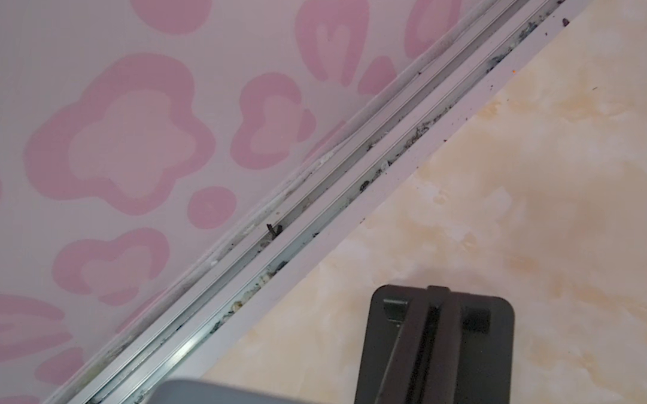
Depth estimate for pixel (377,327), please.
17.9 centimetres
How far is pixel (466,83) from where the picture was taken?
26.5 centimetres
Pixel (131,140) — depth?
23.3 centimetres
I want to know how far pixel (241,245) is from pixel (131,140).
9.7 centimetres
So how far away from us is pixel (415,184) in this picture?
22.6 centimetres
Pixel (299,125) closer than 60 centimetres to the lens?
yes
